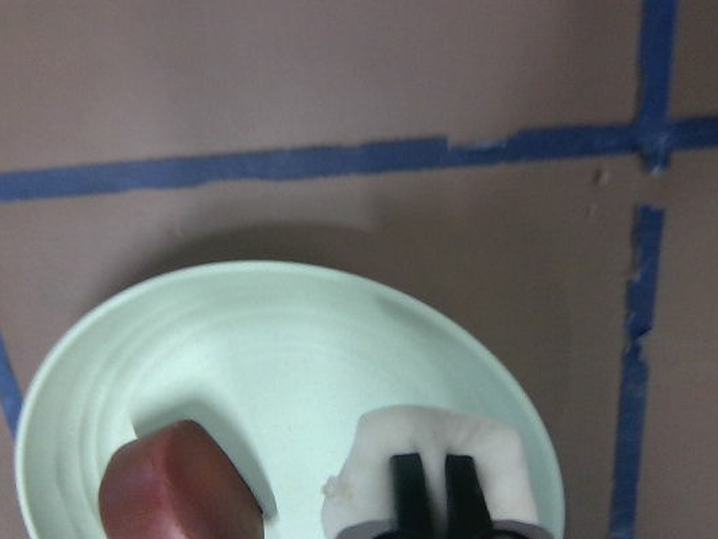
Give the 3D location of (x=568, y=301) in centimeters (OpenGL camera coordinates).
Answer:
(8.5, -1.3, -25.0)

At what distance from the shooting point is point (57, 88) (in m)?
0.249

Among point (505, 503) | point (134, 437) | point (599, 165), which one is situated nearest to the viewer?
point (505, 503)

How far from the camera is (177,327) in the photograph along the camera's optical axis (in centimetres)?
25.8

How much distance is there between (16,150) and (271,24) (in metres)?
0.117

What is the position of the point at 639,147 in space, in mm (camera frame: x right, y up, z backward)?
(105, 46, -231)

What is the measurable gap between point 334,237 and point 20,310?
5.67 inches

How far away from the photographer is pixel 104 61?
0.801 feet

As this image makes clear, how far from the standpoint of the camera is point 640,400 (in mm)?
259

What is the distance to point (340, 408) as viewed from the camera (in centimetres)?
27.2

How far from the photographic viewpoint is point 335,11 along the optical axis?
230 mm

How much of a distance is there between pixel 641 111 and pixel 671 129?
0.013 metres

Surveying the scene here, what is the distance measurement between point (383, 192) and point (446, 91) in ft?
0.147

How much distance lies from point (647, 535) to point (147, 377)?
23.3 centimetres

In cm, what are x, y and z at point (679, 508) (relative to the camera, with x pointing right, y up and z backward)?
(14.3, -10.6, -27.2)

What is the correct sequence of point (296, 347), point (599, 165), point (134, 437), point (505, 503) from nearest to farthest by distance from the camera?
point (505, 503) → point (599, 165) → point (296, 347) → point (134, 437)

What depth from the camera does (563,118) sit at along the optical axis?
0.759 feet

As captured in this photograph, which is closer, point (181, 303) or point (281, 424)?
point (181, 303)

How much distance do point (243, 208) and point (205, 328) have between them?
0.170ft

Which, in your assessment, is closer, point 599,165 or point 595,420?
point 599,165

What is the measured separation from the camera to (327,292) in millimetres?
244

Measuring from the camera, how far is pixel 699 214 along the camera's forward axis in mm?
236

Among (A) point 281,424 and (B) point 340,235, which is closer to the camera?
(B) point 340,235
